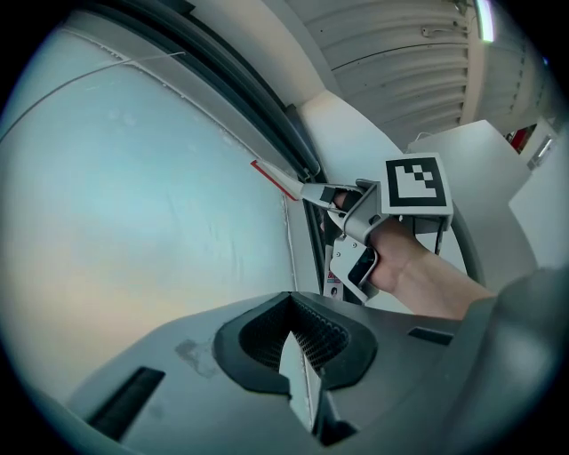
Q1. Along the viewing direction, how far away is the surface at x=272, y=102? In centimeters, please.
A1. About 20.4cm

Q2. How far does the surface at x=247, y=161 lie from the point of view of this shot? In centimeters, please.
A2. About 27.1cm

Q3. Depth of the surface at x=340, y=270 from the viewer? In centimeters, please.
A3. About 14.2cm

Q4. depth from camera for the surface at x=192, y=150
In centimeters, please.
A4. About 15.8cm

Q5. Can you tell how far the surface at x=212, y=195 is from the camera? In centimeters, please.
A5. About 17.1cm

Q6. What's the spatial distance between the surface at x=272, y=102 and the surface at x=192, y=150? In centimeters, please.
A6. About 17.5cm

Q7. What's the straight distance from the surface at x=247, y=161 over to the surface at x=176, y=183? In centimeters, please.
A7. About 17.6cm

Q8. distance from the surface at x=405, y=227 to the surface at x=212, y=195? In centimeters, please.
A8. About 23.8cm

